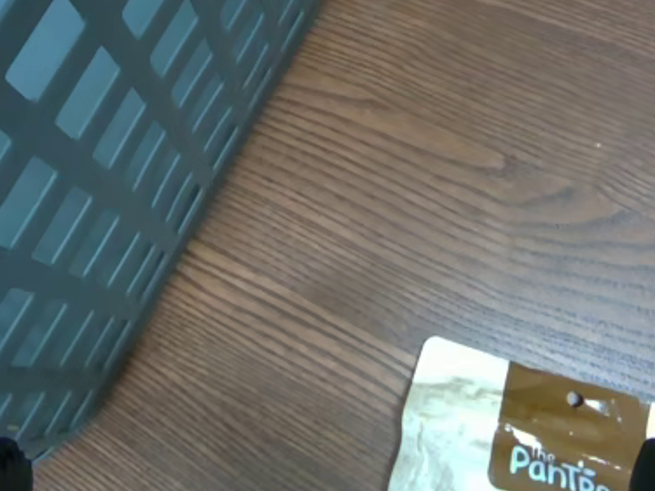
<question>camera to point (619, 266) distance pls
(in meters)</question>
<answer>~0.296 meters</answer>
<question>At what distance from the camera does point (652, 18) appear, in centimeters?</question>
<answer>~33.2 centimeters</answer>
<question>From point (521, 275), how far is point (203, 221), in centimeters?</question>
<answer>~17.8 centimeters</answer>
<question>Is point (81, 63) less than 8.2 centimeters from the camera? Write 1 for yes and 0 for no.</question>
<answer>0</answer>
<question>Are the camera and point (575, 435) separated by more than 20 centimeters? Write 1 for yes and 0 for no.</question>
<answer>1</answer>
